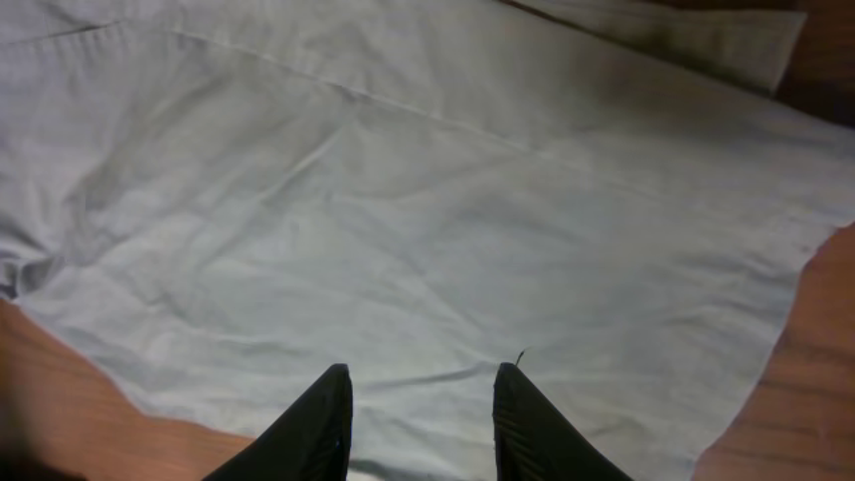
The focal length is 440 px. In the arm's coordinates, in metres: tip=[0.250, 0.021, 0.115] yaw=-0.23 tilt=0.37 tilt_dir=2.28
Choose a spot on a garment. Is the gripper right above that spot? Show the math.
Garment: at (402, 187)
Spot straight below the gripper: (502, 258)
Gap right in the picture ≈ -0.052 m
Gap up in the picture ≈ 0.033 m
Picture right, in the arm's axes = (cos(yaw), sin(yaw)) = (cos(-0.23), sin(-0.23)) = (0.974, -0.228)
Picture up, in the arm's axes = (-sin(yaw), cos(yaw)) = (0.228, 0.974)
Move = gap right × picture right + gap up × picture up = -0.052 × (0.974, -0.228) + 0.033 × (0.228, 0.974) = (-0.043, 0.044) m
New position = tip + move = (0.250, 0.021) + (-0.043, 0.044) = (0.207, 0.065) m
Length of the move = √((-0.043)² + 0.044²) = 0.062 m
Lined up (within 0.02 m)? 0.062 ≥ 0.02, so no
